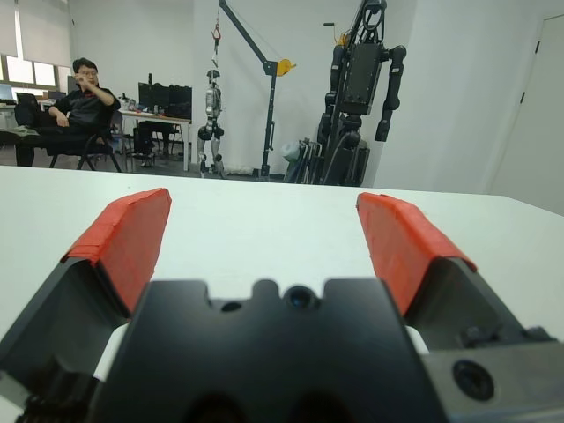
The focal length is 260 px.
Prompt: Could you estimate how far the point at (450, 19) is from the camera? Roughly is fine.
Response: About 2.0 m from the camera.

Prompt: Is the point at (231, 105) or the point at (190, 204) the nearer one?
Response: The closer one is the point at (190, 204).

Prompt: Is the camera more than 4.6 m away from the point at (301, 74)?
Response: No

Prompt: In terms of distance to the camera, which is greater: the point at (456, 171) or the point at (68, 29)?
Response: It's the point at (68, 29).

